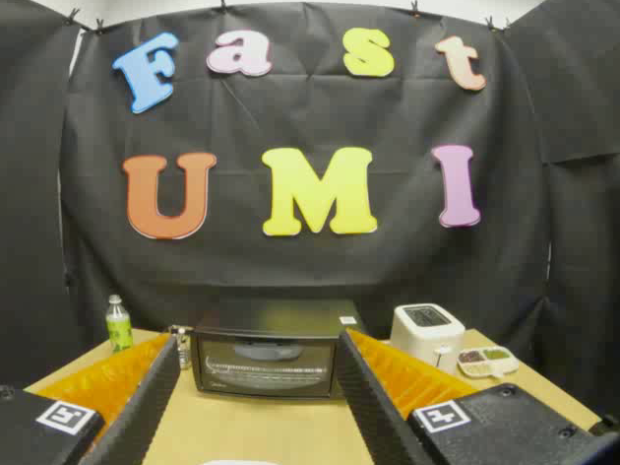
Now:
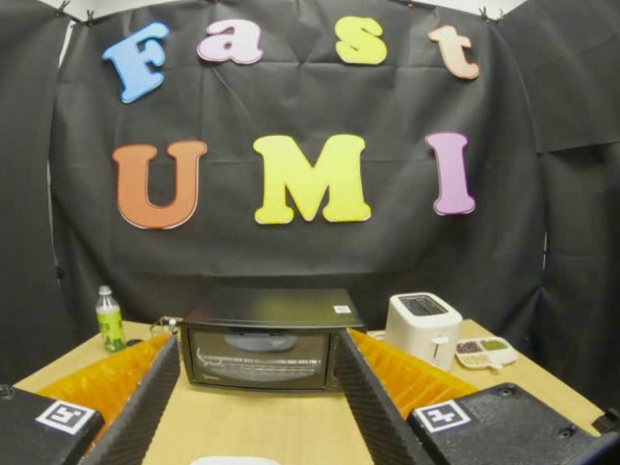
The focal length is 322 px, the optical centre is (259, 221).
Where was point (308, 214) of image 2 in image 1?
[315, 226]
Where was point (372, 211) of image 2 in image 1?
[378, 223]
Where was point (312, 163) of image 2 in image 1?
[320, 175]
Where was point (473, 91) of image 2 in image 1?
[480, 102]
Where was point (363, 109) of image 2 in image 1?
[370, 122]
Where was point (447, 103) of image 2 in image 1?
[453, 115]
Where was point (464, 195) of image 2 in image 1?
[469, 207]
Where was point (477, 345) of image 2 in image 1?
[480, 354]
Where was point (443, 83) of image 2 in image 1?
[449, 95]
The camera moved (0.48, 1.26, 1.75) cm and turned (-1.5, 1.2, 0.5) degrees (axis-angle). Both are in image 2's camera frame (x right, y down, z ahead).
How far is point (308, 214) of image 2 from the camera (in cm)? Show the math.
Same point in image 1: (315, 226)
Lens distortion: small
Without the rotation = (315, 226) rotated by (1.5, -1.2, -0.5) degrees = (308, 217)
Parallax in y = 217 - 214 = 3 px, too small to triangulate
Depth ≈ 95.4 cm
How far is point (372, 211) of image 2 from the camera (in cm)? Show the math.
Same point in image 1: (378, 223)
Lens distortion: small
Without the rotation = (378, 223) rotated by (1.5, -1.2, -0.5) degrees = (370, 214)
Parallax in y = 214 - 211 = 3 px, too small to triangulate
Depth ≈ 94.0 cm
